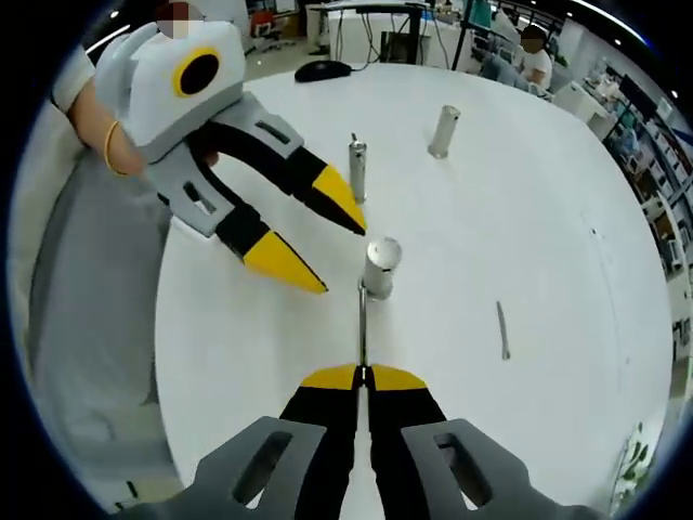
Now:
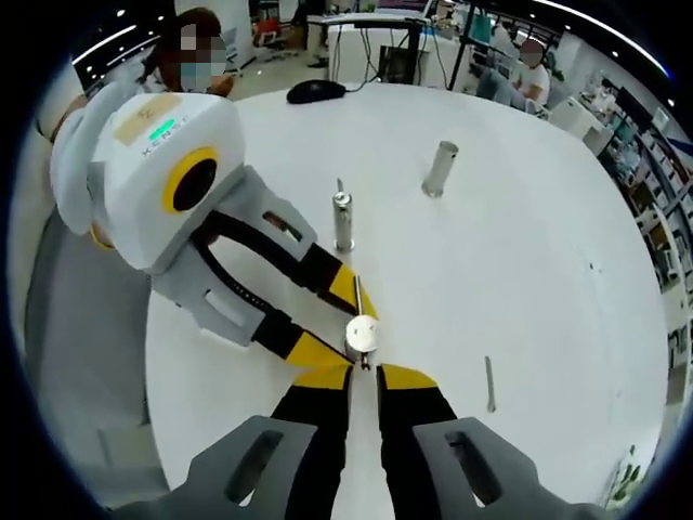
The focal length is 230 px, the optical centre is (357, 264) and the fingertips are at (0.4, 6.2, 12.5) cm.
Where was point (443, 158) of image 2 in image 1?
[447, 121]
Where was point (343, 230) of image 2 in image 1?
[358, 177]
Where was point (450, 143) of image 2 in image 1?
[453, 107]
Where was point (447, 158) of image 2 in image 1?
[450, 120]
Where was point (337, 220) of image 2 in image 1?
[352, 165]
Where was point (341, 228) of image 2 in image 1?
[356, 174]
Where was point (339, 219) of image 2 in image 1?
[354, 164]
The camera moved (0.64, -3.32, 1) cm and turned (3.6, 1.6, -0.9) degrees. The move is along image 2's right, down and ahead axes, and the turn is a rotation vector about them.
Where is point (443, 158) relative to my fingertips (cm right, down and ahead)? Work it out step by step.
Match in image 1: (447, 121)
Lens distortion: too large to triangulate
Depth by eye ≈ 19.2 cm
Right of the camera ≈ 8.3 cm
Down from the camera ≈ -10.1 cm
Offset = (right, down, depth) - fingertips = (8.3, -10.1, 19.2) - (0.4, 6.2, 12.5) = (7.9, -16.3, 6.7) cm
Would the fingertips close on that exact spot? no
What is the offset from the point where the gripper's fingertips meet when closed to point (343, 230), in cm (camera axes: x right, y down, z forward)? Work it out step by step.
Match in image 1: (358, 177)
Lens distortion: too large to triangulate
Depth by eye ≈ 17.5 cm
Right of the camera = (x - centre x) × depth / focal length = (343 - 357) × 17.5 / 230 = -1.1 cm
Down from the camera = (y - centre y) × depth / focal length = (230 - 264) × 17.5 / 230 = -2.6 cm
Offset = (right, down, depth) - fingertips = (-1.1, -2.6, 17.5) - (0.4, 6.2, 12.5) = (-1.5, -8.8, 5.0) cm
Would the fingertips close on that exact spot? no
